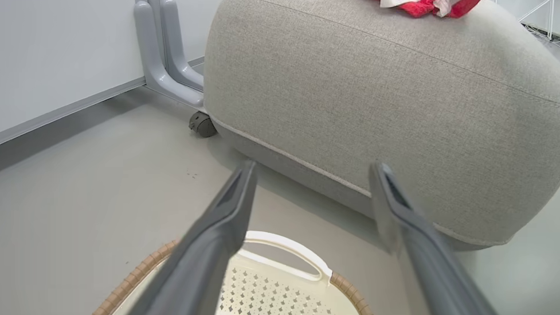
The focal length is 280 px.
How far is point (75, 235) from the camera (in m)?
0.41
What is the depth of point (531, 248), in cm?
55.0
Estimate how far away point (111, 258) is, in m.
0.39
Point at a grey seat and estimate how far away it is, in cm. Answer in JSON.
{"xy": [396, 90], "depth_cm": 34.2}
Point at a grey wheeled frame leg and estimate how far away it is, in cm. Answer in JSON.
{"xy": [175, 44], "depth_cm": 65.4}
